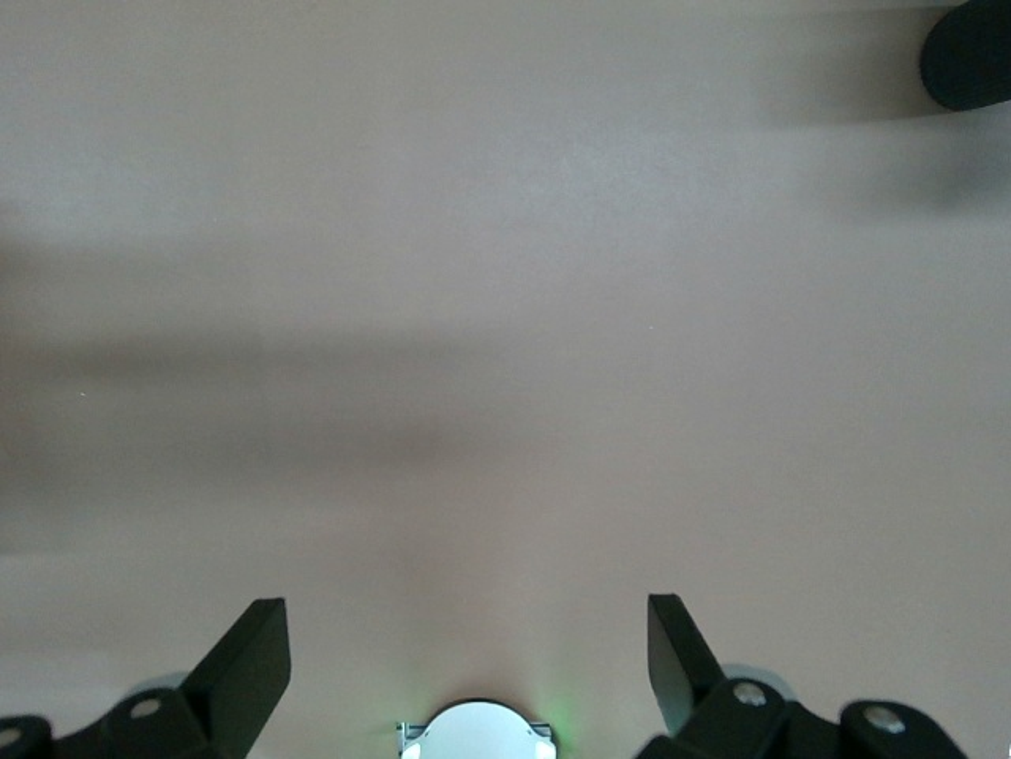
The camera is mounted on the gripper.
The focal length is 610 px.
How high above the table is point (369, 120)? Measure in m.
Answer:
Its height is 0.000 m.
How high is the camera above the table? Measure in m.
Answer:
The camera is at 0.644 m.
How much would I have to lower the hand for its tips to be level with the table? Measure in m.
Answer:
The drop is 0.498 m.
